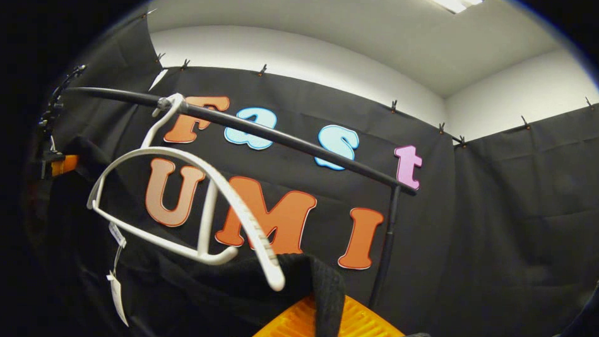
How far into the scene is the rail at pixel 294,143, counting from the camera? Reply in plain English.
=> I'd say 279 mm.
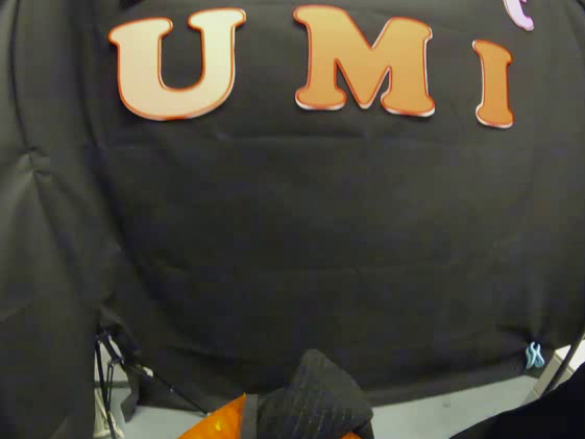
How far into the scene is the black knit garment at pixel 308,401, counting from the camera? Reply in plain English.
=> I'd say 103 mm.
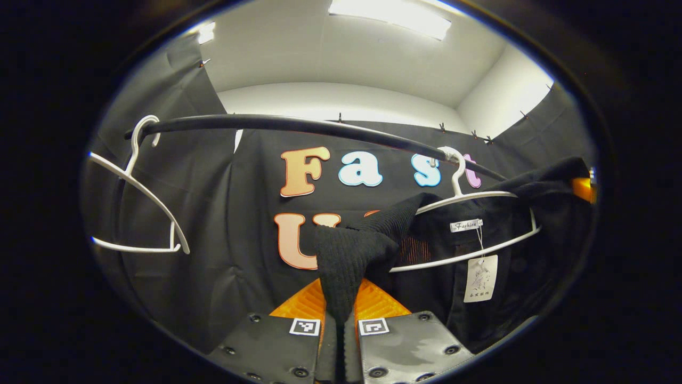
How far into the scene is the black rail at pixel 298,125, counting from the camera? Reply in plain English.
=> I'd say 164 mm.
